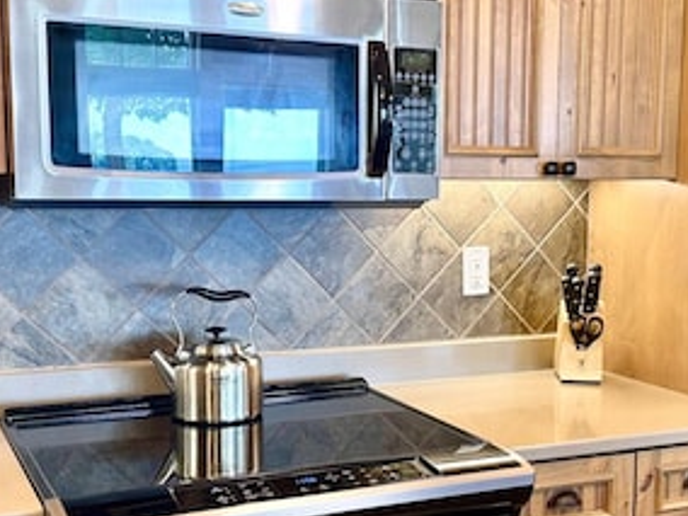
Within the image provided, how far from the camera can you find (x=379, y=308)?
2576 millimetres

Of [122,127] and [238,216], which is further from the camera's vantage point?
[238,216]

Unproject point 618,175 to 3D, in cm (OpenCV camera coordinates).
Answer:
(63, -19, 246)

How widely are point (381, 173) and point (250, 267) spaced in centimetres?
45

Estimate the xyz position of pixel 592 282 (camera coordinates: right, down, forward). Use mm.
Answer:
(596, 58, 2565)

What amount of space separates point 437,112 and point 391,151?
13 centimetres

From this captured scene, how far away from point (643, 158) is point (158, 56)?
1140mm

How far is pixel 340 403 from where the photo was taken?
7.81 ft

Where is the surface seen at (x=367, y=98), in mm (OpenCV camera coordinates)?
(47, -309, 2122)

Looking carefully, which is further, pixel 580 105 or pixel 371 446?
pixel 580 105

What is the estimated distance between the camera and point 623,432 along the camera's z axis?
2.12 m

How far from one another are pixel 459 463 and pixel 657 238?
0.97 metres

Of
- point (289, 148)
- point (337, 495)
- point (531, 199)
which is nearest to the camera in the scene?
point (337, 495)

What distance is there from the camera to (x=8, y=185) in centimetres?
207

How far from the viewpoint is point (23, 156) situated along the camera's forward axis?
6.26 ft

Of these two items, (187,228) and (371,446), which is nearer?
(371,446)

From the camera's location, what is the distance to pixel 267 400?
237cm

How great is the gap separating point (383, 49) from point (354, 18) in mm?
82

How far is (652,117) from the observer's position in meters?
2.48

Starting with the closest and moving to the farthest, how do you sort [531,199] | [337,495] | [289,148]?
1. [337,495]
2. [289,148]
3. [531,199]

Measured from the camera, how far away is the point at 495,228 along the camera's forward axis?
8.85 feet

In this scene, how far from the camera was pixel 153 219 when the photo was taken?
7.75 feet

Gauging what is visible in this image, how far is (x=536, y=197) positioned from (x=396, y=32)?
764 mm
